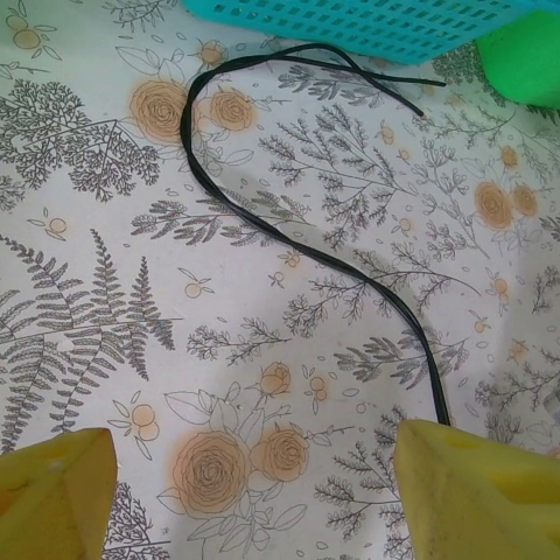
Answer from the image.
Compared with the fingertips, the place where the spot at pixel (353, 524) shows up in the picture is lower.
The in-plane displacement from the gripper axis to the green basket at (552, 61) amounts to 21.8 cm to the right and 7.3 cm up.
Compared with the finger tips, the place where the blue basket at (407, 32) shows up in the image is higher.
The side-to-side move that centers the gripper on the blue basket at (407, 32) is 10.2 cm to the right.
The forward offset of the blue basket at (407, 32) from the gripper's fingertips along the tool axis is 26.5 cm.
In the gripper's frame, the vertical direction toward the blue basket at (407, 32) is up.
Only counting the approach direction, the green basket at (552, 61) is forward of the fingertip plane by 29.3 cm.
